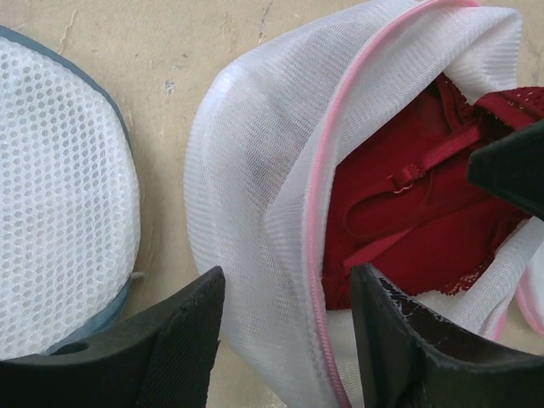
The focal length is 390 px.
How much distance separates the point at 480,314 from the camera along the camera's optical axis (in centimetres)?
15.0

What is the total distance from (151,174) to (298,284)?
117mm

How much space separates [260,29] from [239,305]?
0.558 feet

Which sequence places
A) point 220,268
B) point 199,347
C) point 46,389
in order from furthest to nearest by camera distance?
point 220,268 → point 199,347 → point 46,389

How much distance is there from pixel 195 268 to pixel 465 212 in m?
0.140

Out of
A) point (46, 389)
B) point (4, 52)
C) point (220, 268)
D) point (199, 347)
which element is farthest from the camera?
point (4, 52)

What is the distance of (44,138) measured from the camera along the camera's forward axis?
18.3cm

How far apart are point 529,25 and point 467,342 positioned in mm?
301

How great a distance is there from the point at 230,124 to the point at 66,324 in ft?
0.351

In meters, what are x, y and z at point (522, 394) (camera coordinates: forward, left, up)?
(0.041, -0.029, -0.022)

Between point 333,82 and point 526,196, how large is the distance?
101 millimetres

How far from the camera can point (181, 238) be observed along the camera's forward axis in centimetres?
21.2

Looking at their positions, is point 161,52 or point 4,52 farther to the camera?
point 161,52

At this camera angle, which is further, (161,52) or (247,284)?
(161,52)

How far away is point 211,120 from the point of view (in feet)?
0.583

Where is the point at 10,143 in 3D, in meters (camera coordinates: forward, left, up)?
(0.181, 0.114, 0.027)

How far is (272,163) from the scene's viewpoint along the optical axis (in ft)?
0.593

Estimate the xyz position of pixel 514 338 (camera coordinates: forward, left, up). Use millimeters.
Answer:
(230, -157, -87)

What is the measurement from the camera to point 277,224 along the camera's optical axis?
153 mm

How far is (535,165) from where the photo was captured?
0.110 m

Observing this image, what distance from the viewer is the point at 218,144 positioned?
0.176 metres

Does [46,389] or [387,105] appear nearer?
[46,389]

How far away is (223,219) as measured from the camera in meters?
0.168
